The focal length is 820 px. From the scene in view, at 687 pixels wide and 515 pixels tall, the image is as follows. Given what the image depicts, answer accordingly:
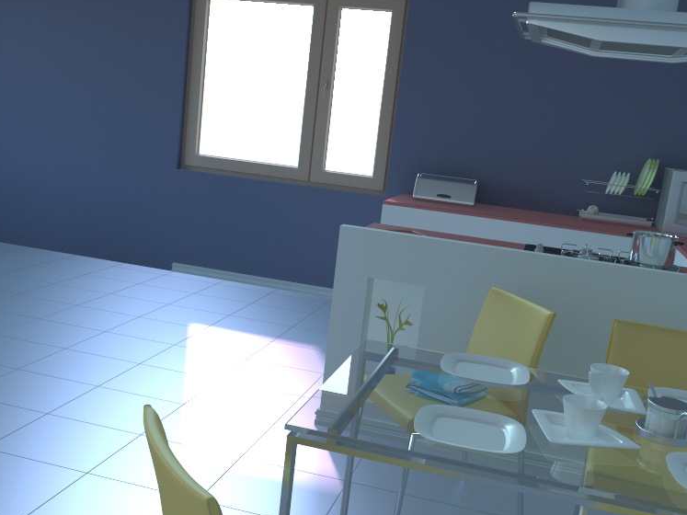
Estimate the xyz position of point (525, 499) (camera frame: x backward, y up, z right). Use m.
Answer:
(-2.76, -0.82, 0.62)

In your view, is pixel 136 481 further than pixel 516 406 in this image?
Yes

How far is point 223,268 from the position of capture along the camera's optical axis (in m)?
5.60

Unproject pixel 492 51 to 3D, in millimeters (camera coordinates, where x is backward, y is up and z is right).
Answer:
(-4953, 1241, 895)

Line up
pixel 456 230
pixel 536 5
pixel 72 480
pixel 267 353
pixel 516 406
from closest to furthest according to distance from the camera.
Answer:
pixel 516 406 → pixel 72 480 → pixel 536 5 → pixel 267 353 → pixel 456 230

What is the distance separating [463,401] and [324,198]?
3.56 m

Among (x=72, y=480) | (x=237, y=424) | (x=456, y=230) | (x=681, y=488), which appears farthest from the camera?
(x=456, y=230)

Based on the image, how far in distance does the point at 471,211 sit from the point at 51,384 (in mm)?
2411

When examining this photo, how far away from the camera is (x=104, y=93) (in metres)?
5.64

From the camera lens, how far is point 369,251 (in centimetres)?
305

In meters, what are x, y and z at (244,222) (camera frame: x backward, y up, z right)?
(-5.52, 0.24, -0.67)

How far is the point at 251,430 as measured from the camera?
3.07m

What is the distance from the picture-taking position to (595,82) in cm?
483

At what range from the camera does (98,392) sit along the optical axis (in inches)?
129

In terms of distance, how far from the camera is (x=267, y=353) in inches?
160

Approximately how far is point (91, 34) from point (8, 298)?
2069 millimetres

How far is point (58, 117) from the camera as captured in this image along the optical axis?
5760 millimetres

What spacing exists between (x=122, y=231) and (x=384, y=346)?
3.89 m

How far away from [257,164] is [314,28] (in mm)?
957

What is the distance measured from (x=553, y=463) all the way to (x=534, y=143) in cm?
362

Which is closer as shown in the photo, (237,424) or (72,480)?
(72,480)

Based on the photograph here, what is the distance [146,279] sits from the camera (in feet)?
17.6
